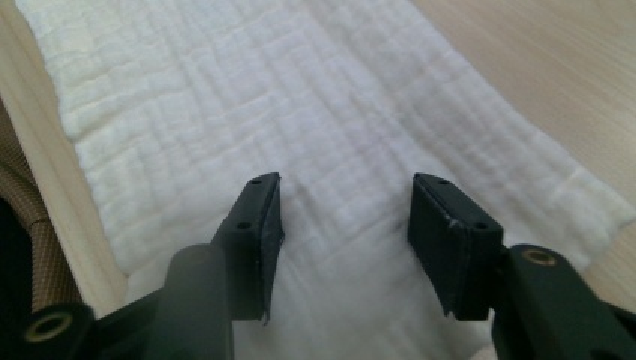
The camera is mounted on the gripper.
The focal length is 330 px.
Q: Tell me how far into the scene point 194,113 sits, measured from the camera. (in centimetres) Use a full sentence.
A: Measured from the camera, point 194,113 is 12.9 centimeters away.
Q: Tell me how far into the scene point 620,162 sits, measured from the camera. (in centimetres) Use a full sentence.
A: Measured from the camera, point 620,162 is 12.0 centimeters away.
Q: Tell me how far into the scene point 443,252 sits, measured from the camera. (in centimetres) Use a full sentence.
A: Measured from the camera, point 443,252 is 7.3 centimeters away.
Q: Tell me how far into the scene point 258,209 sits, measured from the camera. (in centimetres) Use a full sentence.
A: Measured from the camera, point 258,209 is 7.6 centimeters away.
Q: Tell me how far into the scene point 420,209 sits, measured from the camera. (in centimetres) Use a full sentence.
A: Measured from the camera, point 420,209 is 8.5 centimeters away.
